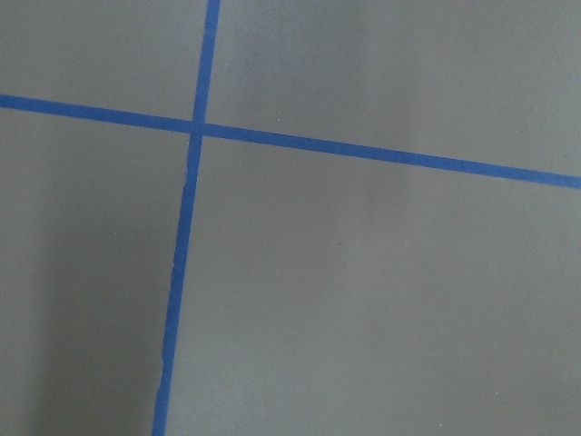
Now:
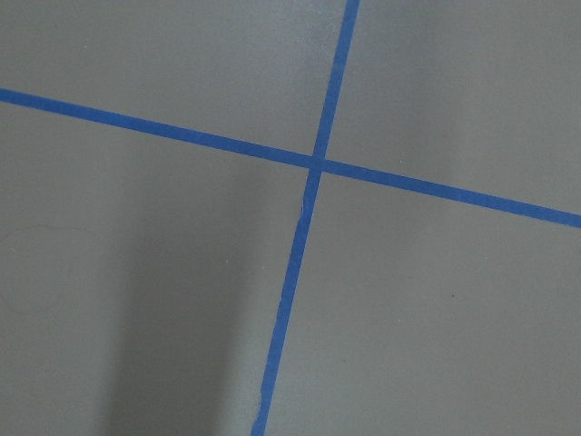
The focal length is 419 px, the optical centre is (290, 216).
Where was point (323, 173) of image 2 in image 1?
[204, 137]
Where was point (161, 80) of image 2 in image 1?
[28, 55]
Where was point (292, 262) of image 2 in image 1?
[181, 227]
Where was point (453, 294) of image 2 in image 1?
[340, 242]
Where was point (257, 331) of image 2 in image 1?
[152, 299]
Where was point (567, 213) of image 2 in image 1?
[439, 157]
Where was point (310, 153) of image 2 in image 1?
[190, 118]
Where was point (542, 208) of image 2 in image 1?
[415, 153]
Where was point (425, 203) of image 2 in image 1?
[306, 158]
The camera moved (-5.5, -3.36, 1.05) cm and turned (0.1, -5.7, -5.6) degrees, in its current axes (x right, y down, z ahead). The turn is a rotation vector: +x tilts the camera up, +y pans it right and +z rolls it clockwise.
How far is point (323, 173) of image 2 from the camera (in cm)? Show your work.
Same point in image 1: (204, 137)
Lens distortion: small
Without the rotation = (204, 137) rotated by (-0.1, 5.7, 5.6) degrees = (255, 133)
Disparity in x = 255 − 323 = -68 px
Pixels from centre = 255 − 290 = -35 px
Depth = (focal length × move right − pixels from centre × move ahead) / disparity = (419 × (-5.5) − (-35) × 1.05) / (-68) = (-2304.5 − (-36.75)) / (-68) = -2267.75 / (-68) = 33.3 cm
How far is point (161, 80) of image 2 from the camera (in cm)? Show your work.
Same point in image 1: (28, 55)
Lens distortion: small
Without the rotation = (28, 55) rotated by (-0.1, 5.7, 5.6) degrees = (98, 43)
Disparity in x = 98 − 161 = -63 px
Pixels from centre = 98 − 290 = -192 px
Depth = (focal length × move right − pixels from centre × move ahead) / disparity = (419 × (-5.5) − (-192) × 1.05) / (-63) = (-2304.5 − (-201.6)) / (-63) = -2102.9 / (-63) = 33.4 cm
